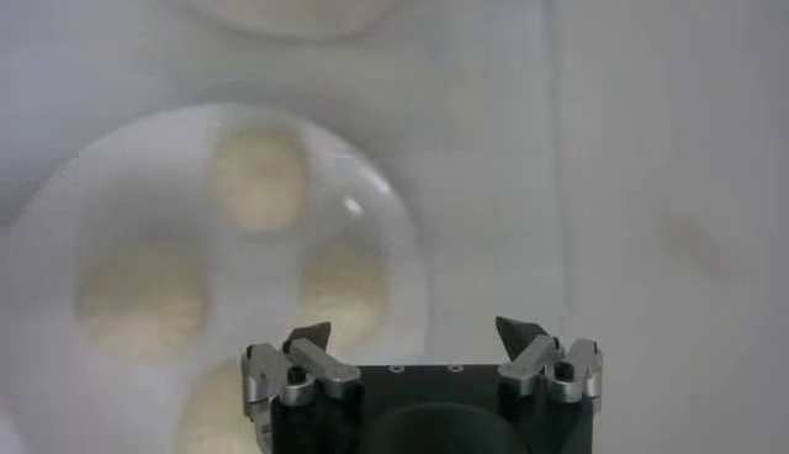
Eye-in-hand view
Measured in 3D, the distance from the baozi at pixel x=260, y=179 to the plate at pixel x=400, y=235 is 13.2 centimetres.
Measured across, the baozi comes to 7.5 centimetres.
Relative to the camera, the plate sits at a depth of 37.8 centimetres.
